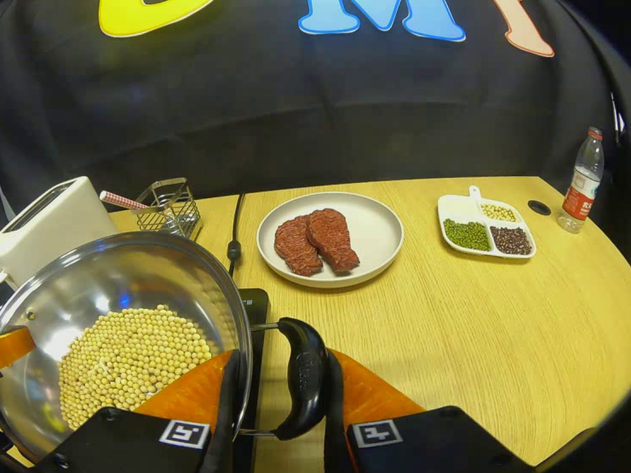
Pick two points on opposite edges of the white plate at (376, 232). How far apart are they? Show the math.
Physical size ≈ 20.5 cm
Edge pixels: (257, 239), (403, 239)
Size in the image = 403 − 257 = 146 px
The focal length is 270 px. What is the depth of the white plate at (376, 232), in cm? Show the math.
Depth = focal length × physical size ÷ size in the image = 270 × 20.5 ÷ 146 = 37.9 cm
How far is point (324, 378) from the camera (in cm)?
10.8
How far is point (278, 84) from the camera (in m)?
0.442
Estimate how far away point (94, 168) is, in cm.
55.2
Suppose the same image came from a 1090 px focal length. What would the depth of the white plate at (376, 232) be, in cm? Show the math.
Depth = focal length × physical size ÷ size in the image = 1090 × 20.5 ÷ 146 = 153.0 cm
